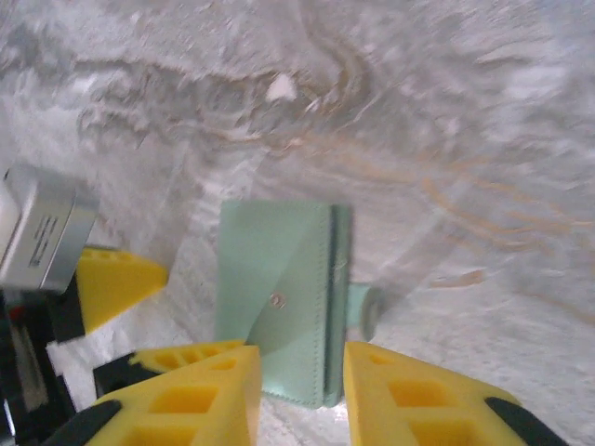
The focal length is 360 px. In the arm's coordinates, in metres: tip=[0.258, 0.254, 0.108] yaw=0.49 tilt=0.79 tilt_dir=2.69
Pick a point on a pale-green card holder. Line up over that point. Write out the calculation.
Pale-green card holder: pixel (279, 288)
Going straight down, the gripper lands at: (403, 323)
Gap right in the image ≈ -0.059 m
Gap up in the image ≈ 0.018 m
Image right, in the arm's axes = (cos(yaw), sin(yaw)) = (cos(0.49), sin(0.49)) = (0.882, 0.471)
Image up, in the arm's axes = (-sin(yaw), cos(yaw)) = (-0.471, 0.882)
Move = gap right * image right + gap up * image up = -0.059 * (0.882, 0.471) + 0.018 * (-0.471, 0.882) = (-0.061, -0.012) m
Goal = tip + move = (0.258, 0.254) + (-0.061, -0.012) = (0.197, 0.242) m
Length of the move = sqrt((-0.061)^2 + (-0.012)^2) = 0.062 m
Already lined up (within 0.02 m)? 0.062 >= 0.02, so no
